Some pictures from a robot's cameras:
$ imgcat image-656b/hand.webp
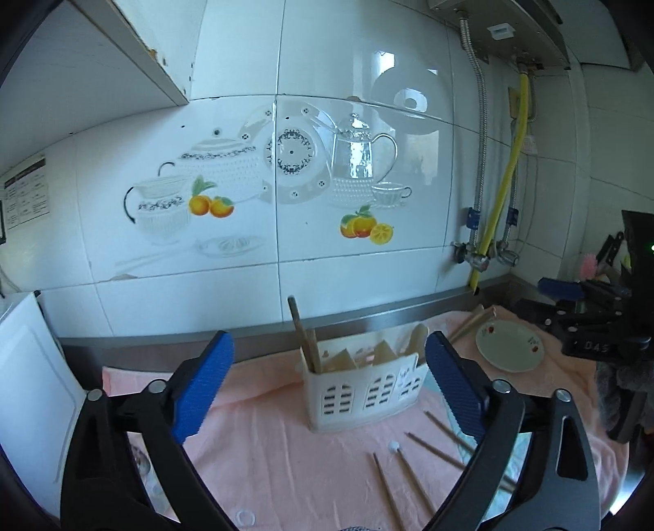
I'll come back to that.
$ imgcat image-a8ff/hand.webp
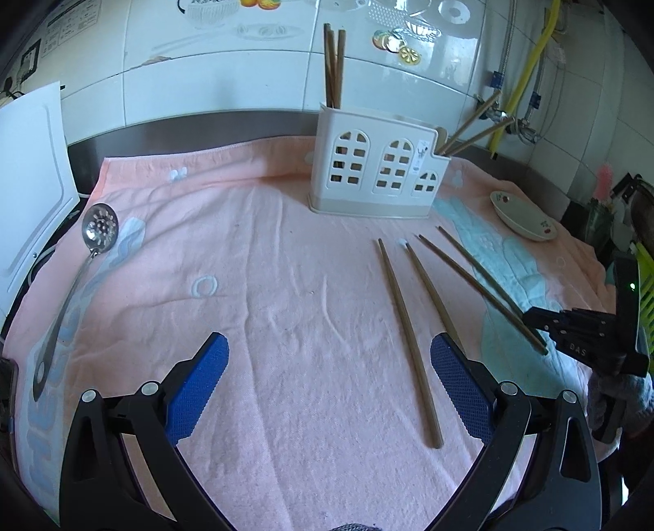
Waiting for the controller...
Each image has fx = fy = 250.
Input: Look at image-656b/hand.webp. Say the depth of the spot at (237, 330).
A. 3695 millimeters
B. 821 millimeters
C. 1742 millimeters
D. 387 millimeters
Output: D
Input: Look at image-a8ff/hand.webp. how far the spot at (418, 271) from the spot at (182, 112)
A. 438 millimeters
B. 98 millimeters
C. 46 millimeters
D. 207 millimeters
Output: A
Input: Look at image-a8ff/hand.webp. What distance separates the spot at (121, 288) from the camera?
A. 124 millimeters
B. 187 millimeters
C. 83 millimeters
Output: B
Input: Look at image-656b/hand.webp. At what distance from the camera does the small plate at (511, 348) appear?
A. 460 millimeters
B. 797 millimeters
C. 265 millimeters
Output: A
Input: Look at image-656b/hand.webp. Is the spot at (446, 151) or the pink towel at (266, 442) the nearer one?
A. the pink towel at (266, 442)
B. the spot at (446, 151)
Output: A
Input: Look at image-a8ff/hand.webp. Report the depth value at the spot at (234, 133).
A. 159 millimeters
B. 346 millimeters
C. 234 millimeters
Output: B
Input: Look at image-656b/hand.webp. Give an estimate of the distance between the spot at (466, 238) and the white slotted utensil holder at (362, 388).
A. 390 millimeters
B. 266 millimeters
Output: A
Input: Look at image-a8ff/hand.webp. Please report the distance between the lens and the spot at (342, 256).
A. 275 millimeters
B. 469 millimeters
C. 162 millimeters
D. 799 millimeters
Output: A
